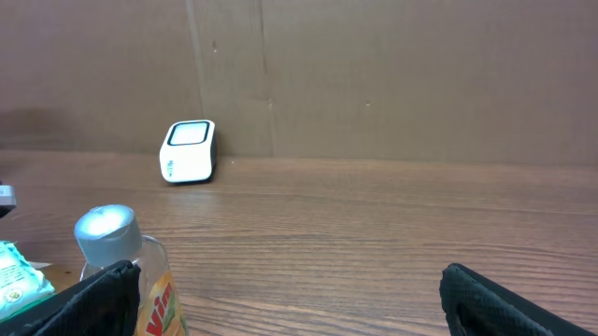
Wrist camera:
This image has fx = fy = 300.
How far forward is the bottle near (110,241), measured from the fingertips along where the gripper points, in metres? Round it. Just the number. 0.06
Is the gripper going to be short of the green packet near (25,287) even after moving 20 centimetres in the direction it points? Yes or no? no
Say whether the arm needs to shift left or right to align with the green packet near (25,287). left
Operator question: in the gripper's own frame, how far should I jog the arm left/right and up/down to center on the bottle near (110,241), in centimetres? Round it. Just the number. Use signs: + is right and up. -10, -4
